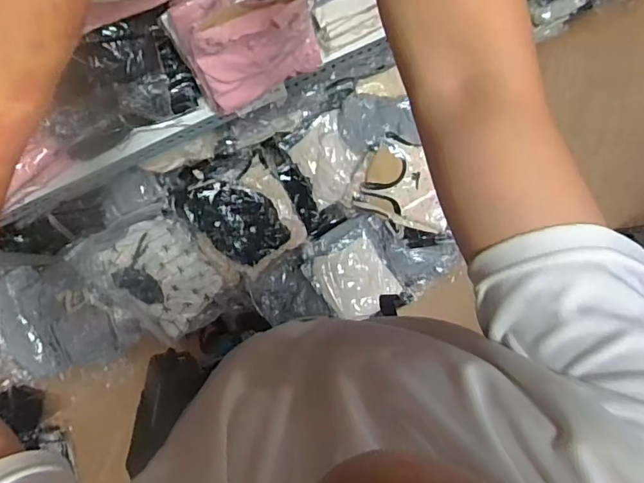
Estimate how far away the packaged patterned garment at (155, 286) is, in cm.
123.9
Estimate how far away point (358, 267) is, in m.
1.37
